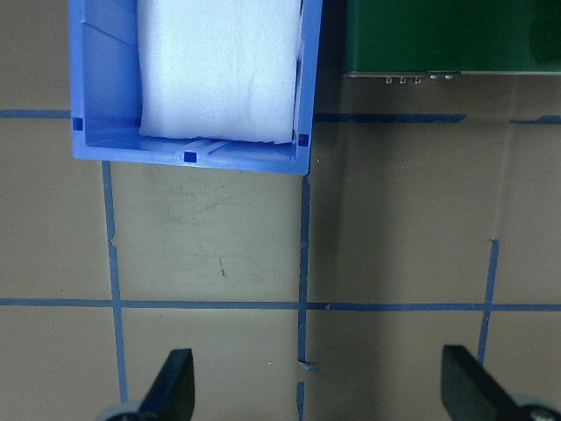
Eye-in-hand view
In the pointing direction, the distance still to close between the jaws and the foam at (219, 57) is 288 millimeters.
The gripper is lined up with the foam at (219, 57) once it moves 81 millimeters left and 188 millimeters up.
